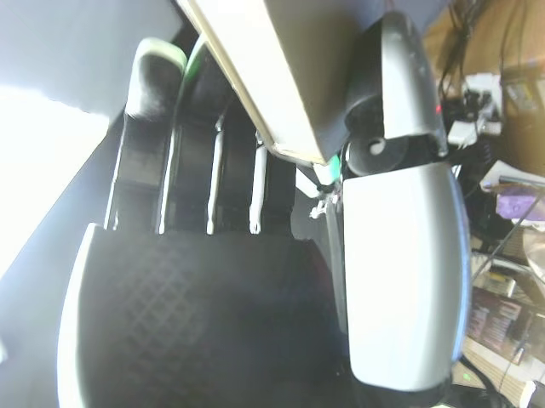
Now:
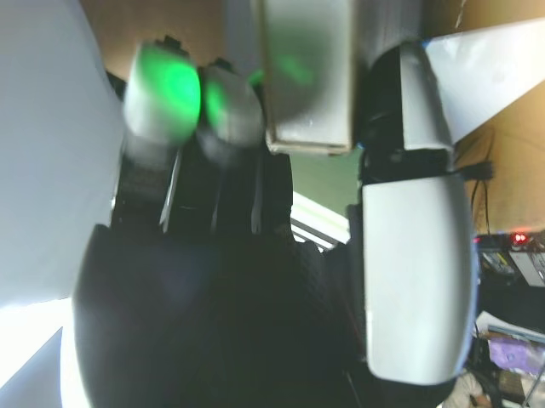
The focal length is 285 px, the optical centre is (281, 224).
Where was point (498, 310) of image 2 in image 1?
[513, 159]
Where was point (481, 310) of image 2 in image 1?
[494, 160]
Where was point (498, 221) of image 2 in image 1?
[532, 49]
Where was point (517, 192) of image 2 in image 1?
out of view
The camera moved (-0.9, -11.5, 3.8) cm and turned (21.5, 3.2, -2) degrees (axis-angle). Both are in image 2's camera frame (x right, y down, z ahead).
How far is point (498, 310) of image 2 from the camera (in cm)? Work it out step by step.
Match in image 1: (513, 159)
Lens distortion: too large to triangulate
Depth ~ 86.6 cm
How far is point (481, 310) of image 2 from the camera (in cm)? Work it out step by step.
Match in image 1: (494, 160)
Lens distortion: too large to triangulate
Depth ~ 92.1 cm
